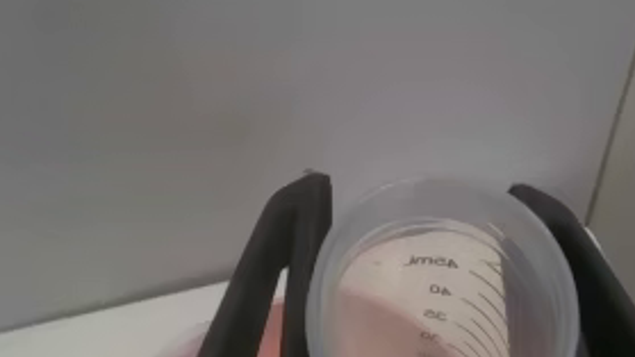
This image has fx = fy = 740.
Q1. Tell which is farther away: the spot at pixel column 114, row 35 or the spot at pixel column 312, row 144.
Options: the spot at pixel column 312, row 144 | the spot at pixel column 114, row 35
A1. the spot at pixel column 312, row 144

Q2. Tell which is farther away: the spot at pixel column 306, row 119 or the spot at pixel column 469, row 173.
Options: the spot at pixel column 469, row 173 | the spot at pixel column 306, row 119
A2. the spot at pixel column 469, row 173

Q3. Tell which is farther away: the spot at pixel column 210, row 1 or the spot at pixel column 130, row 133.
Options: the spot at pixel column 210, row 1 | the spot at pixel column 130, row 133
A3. the spot at pixel column 130, row 133

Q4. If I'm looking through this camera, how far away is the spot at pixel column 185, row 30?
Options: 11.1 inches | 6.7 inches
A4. 11.1 inches

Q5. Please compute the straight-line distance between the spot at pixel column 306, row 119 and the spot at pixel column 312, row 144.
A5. 0.7 inches.

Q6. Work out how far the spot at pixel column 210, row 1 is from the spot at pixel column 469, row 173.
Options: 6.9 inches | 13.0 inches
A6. 6.9 inches

